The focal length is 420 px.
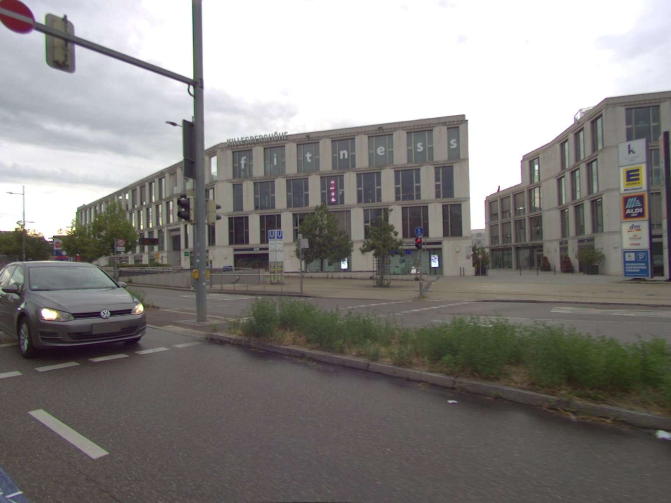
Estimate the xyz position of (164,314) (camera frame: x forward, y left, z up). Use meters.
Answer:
(11.58, 4.85, -1.73)

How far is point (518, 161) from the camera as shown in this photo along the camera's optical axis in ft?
207

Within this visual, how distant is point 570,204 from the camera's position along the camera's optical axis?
4962 cm

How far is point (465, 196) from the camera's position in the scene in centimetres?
4394

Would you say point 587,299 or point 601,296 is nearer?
point 587,299

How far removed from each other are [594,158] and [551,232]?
14.2 m

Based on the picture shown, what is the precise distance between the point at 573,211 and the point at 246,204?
37855 mm

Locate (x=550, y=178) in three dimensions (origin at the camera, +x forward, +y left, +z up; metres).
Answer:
(55.54, -27.63, 9.13)

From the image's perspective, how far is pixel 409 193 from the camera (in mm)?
56635

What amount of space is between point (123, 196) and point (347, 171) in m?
51.1

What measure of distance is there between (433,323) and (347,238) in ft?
90.6

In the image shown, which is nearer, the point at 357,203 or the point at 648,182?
the point at 648,182

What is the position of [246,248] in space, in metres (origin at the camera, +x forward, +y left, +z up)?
(49.83, 10.71, 0.32)

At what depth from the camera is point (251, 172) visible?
166 ft

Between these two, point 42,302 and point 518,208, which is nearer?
point 42,302

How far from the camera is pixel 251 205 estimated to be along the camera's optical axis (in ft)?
164

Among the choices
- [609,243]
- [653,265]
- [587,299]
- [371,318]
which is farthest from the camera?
[609,243]

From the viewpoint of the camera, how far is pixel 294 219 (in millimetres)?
49235

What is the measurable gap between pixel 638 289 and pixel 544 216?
36.5 m

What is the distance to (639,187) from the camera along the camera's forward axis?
30.0 metres

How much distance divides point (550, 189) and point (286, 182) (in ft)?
112

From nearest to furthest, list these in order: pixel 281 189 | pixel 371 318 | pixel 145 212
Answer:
1. pixel 371 318
2. pixel 281 189
3. pixel 145 212

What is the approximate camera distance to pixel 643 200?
97.8 feet
